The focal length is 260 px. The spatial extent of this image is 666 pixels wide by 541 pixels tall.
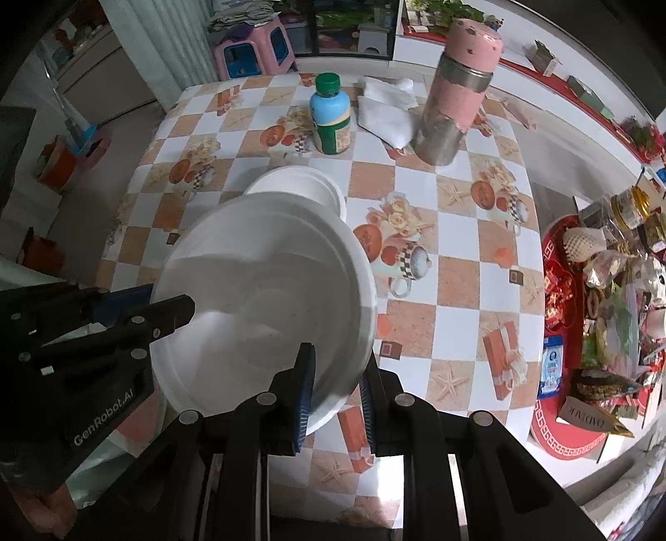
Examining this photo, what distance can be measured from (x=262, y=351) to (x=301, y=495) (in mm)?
251

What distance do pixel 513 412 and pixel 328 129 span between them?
17.63 inches

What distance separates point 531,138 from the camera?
0.989 m

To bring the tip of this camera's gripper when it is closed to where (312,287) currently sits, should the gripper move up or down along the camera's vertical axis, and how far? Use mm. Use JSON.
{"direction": "up", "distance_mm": 35}

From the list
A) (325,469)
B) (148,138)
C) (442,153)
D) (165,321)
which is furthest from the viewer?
(148,138)

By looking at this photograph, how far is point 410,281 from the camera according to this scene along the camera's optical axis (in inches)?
11.85

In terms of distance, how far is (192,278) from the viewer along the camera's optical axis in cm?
14.0

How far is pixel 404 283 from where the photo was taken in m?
0.301

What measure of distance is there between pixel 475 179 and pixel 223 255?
1.205ft

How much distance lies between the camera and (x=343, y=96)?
252 mm

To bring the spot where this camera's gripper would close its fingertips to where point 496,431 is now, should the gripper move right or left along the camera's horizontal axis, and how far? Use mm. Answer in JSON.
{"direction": "right", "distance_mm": 46}

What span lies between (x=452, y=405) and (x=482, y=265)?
0.184 metres

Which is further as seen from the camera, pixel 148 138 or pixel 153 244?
pixel 148 138

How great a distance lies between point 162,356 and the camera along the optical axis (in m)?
0.124

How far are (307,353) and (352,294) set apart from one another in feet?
0.104

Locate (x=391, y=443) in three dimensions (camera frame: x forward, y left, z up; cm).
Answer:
(6.3, -1.6, -4.6)

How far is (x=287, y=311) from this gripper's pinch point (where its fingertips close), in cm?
4.2

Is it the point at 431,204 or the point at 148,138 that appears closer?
the point at 431,204

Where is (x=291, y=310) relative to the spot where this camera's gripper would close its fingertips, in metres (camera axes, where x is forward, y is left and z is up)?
(0.022, 0.027, 0.021)

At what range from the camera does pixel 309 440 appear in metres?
0.265

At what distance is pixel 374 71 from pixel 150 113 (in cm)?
153.9

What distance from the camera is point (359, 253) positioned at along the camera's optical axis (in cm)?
11.5

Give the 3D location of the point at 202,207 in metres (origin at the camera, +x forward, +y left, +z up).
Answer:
(0.334, 0.198, 0.116)

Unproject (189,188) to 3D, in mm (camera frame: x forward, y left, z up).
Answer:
(343, 234, 155)

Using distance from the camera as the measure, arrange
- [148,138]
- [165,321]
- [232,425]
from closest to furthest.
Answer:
[232,425] → [165,321] → [148,138]

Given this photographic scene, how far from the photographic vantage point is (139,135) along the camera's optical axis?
110.2 cm

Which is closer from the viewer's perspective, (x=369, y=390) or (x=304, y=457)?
(x=369, y=390)
